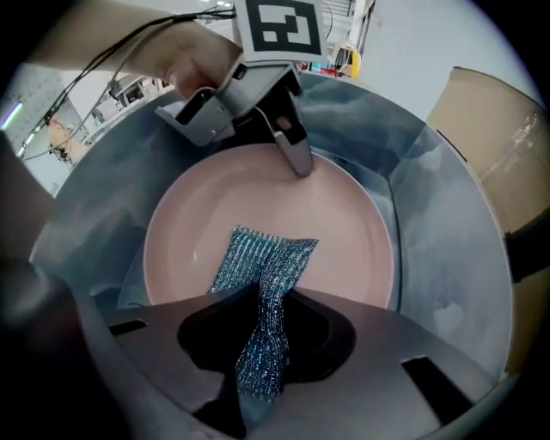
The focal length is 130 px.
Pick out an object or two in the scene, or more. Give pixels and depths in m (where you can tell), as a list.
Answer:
- plate (257,189): 0.170 m
- scrubber (266,266)

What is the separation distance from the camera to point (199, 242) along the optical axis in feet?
0.457

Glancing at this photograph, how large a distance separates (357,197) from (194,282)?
0.214m

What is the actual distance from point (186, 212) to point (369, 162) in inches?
12.18

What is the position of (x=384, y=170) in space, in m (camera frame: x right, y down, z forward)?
(0.216, -0.096, 0.201)

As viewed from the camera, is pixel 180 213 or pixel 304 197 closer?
pixel 180 213

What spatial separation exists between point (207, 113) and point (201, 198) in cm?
9.4

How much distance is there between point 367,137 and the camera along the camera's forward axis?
169mm

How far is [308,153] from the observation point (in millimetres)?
136

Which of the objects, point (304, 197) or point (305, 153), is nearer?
point (305, 153)

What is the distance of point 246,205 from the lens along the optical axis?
0.163m

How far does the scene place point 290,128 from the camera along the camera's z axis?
0.358 ft

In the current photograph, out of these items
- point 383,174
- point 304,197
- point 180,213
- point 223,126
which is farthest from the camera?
point 383,174

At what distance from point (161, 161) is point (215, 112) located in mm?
92

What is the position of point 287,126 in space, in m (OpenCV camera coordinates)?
(0.013, -0.088, 0.108)

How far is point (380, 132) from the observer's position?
152 mm

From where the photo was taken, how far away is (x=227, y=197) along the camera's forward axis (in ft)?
0.528

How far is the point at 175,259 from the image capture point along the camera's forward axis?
120 millimetres
